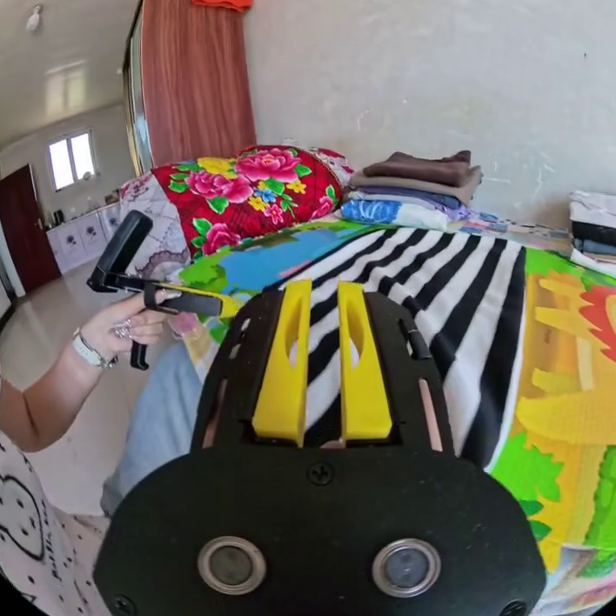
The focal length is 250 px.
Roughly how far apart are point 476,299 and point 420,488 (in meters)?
0.400

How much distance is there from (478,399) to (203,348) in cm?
42.2

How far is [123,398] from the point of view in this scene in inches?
40.46

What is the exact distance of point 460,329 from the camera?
29.5 cm

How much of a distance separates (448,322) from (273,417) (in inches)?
12.81

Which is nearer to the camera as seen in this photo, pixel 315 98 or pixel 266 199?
pixel 266 199

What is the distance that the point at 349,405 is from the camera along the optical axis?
0.222 feet

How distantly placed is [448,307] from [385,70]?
1.140 metres

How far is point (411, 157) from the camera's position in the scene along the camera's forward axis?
2.775ft

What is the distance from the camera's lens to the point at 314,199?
3.008 ft

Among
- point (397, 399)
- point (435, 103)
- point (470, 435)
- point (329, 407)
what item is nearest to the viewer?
point (397, 399)

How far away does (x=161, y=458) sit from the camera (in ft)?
1.058

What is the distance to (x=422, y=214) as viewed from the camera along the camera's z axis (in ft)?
2.240

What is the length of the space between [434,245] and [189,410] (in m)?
0.650

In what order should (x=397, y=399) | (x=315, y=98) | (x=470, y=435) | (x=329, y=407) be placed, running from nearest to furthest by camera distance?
1. (x=397, y=399)
2. (x=470, y=435)
3. (x=329, y=407)
4. (x=315, y=98)

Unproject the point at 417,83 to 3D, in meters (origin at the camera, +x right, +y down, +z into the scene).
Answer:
(0.457, -0.942, 0.691)

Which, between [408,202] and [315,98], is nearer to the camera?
[408,202]

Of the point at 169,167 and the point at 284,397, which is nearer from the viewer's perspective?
the point at 284,397

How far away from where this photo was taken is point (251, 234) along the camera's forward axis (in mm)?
775

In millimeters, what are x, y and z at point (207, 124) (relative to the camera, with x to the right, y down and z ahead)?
(-644, -1113, 1181)

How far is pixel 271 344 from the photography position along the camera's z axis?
0.084m

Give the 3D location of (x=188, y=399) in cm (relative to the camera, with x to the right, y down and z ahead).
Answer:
(-21.9, 17.0, 40.5)

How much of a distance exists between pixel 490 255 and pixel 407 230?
0.238 metres
